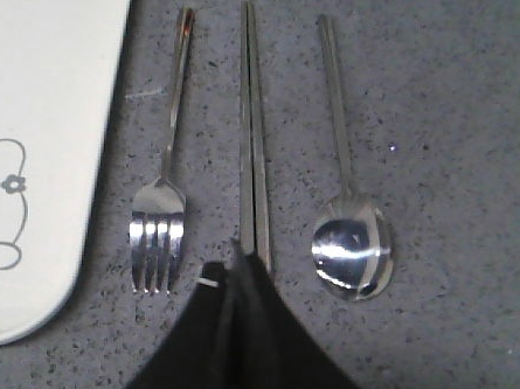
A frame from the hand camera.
Q1. teleop check: sideways distance from claw to the thin shiny fork at (159, 203)?
[A] 3.5 centimetres left [B] 3.5 centimetres right
A1. A

Q2. How much more must the gripper move forward for its fingers to be level with the thin shiny fork at (159, 203)?
[A] 8.6 centimetres [B] 14.8 centimetres [C] 43.5 centimetres [D] 25.4 centimetres
A2. B

